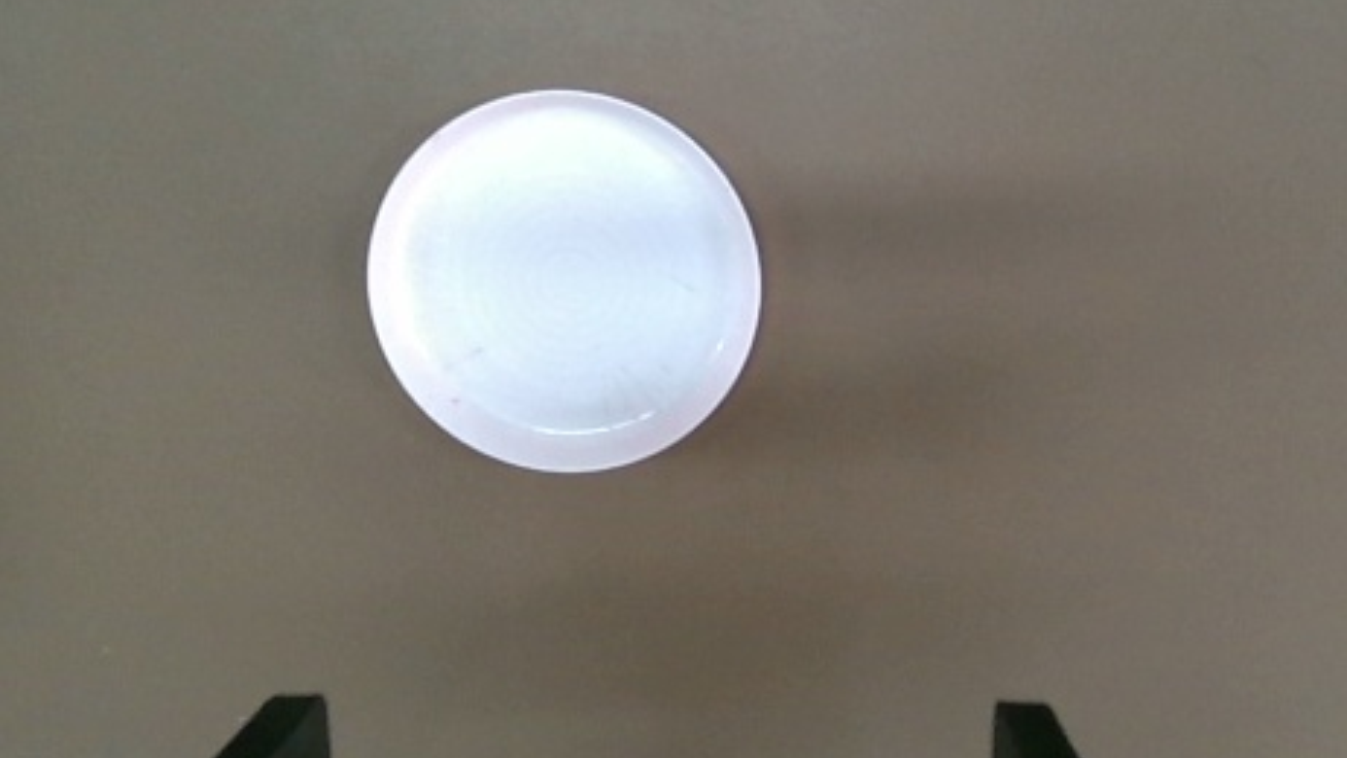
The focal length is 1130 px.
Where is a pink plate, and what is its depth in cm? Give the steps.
Position in the image: (567, 281)
Edge pixels: (368, 282), (762, 282)
Size in pixels = 762 − 368 = 394 px
True size ≈ 18.6 cm
Distance = focal length × true size / size in pixels = 1130 × 18.6 / 394 = 53.3 cm
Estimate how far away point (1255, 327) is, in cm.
56.6
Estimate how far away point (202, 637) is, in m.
0.589
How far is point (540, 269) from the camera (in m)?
0.547
